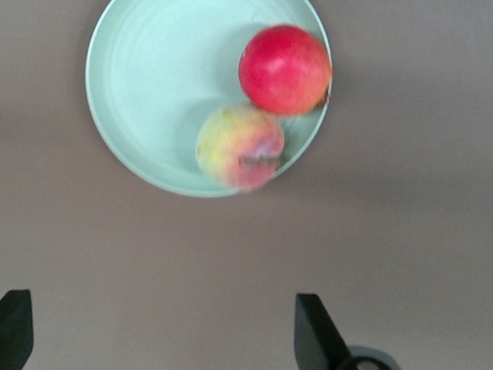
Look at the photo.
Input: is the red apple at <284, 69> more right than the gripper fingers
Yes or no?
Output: Yes.
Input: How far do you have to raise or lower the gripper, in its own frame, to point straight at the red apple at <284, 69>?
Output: Up by 3.7 inches.
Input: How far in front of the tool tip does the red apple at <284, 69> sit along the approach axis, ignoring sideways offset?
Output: About 8.5 inches.
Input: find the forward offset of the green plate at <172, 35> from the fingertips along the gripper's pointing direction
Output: About 10.8 inches.
